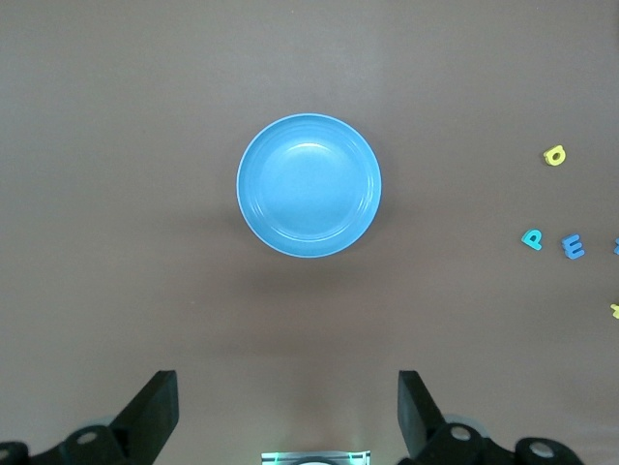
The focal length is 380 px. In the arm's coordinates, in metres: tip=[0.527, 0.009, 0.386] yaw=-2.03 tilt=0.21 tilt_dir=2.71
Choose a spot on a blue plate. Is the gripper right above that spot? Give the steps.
Blue plate: pixel (308, 178)
Where the gripper would land: (302, 199)
Error right in the image ~ 0.009 m
Error up in the image ~ 0.029 m
Image right, in the arm's axes = (cos(yaw), sin(yaw)) = (cos(-2.03), sin(-2.03)) = (-0.443, -0.896)
Image up, in the arm's axes = (-sin(yaw), cos(yaw)) = (0.896, -0.443)
Move = error right * image right + error up * image up = 0.009 * (-0.443, -0.896) + 0.029 * (0.896, -0.443) = (0.022, -0.021) m
Target = tip + move = (0.527, 0.009) + (0.022, -0.021) = (0.549, -0.012) m
Length of the move = sqrt(0.022**2 + (-0.021)**2) = 0.030 m
Lined up (within 0.02 m)? 0.030 >= 0.02, so no
